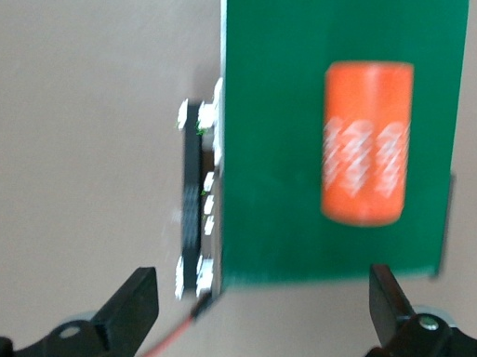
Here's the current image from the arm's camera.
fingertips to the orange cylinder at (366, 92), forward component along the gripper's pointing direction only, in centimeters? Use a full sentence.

In the gripper's forward direction, the gap from the tips to the orange cylinder at (366, 92) measures 3cm.

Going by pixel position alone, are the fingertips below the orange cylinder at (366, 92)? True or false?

True.

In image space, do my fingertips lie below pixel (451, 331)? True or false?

False.

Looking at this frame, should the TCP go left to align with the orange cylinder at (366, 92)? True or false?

false

